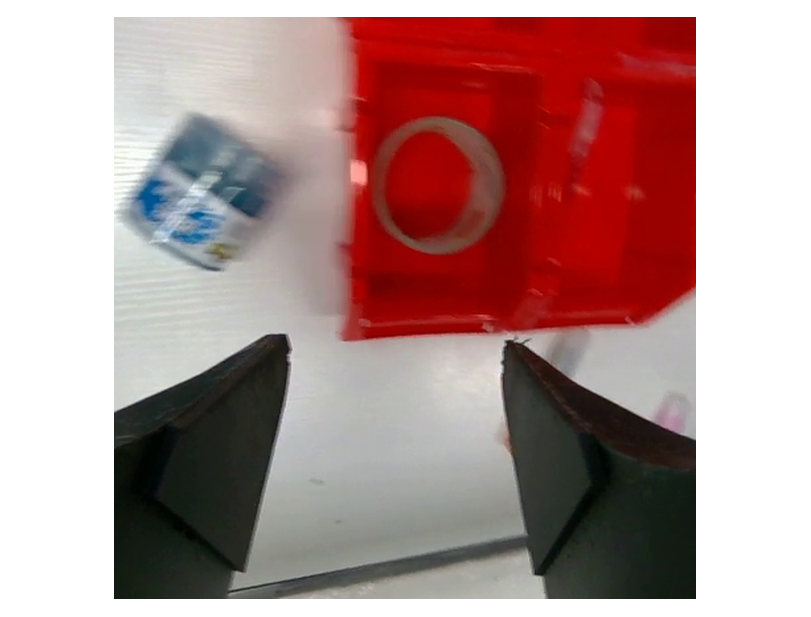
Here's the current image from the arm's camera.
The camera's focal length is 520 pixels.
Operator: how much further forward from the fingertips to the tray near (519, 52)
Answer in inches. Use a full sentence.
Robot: The fingertips would draw level with the tray near (519, 52) after a forward move of 8.1 inches.
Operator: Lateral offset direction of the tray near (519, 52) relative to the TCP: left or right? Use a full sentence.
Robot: Measured against the claw, the tray near (519, 52) lies right.
